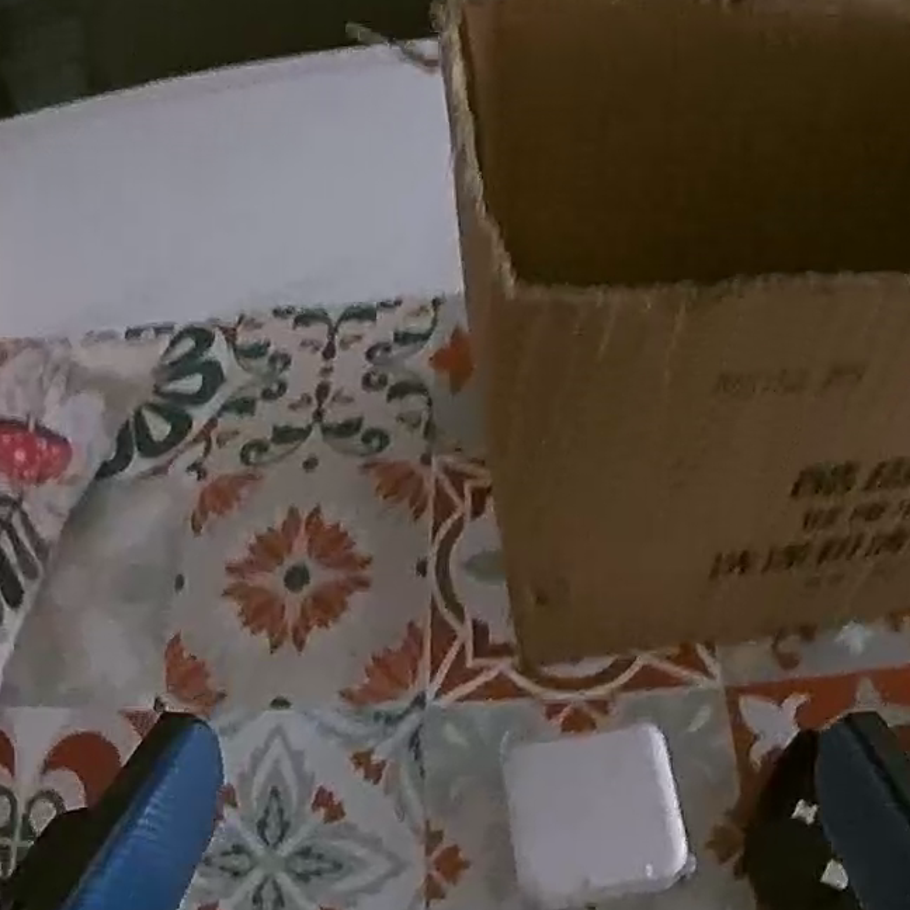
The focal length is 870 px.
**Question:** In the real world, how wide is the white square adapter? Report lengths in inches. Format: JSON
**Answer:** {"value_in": 1.7}

